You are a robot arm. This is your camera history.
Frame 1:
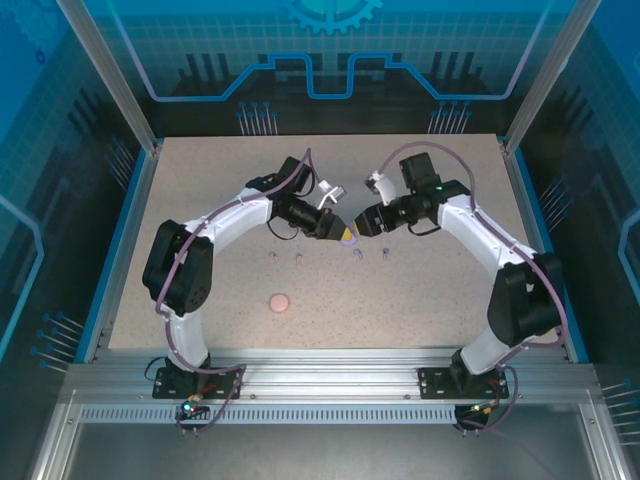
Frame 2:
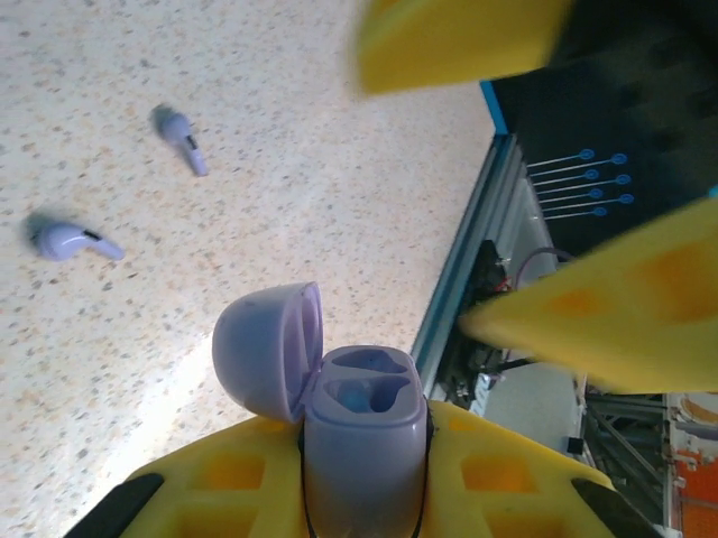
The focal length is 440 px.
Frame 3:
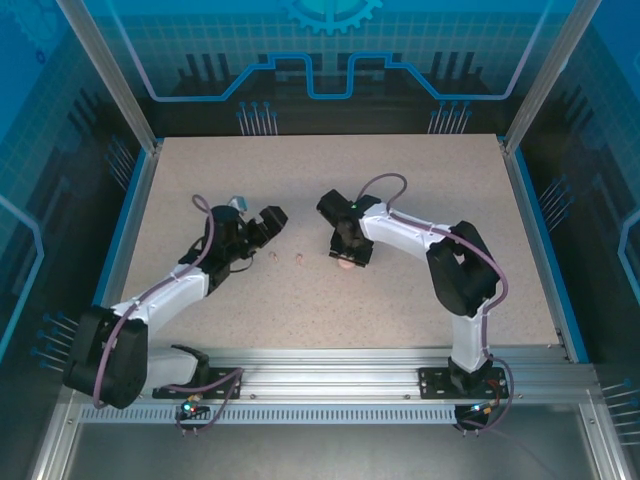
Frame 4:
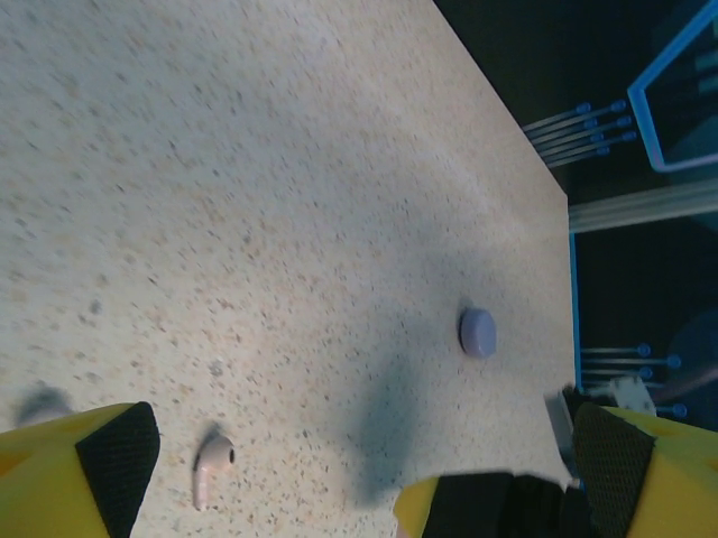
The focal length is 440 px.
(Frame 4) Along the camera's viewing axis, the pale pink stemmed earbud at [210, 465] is 8.0in out.
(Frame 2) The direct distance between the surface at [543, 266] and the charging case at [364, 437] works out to 28.8in.
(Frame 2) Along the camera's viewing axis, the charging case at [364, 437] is 2.6in out.
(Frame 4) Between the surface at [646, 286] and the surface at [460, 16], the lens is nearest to the surface at [460, 16].
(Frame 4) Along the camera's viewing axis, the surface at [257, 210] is 9.9in out.
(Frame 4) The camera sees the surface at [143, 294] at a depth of 7.7in.
